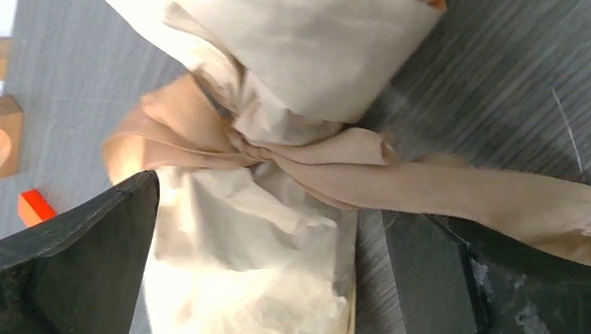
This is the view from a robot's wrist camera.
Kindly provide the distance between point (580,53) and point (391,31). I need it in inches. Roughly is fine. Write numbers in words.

Three inches.

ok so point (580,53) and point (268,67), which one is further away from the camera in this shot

Point (580,53).

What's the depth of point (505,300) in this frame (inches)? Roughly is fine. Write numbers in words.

Three inches.

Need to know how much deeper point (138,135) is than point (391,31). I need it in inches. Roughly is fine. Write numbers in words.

Two inches.

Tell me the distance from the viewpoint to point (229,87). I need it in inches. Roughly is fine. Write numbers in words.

Five inches.

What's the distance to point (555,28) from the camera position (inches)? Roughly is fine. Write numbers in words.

Five inches.

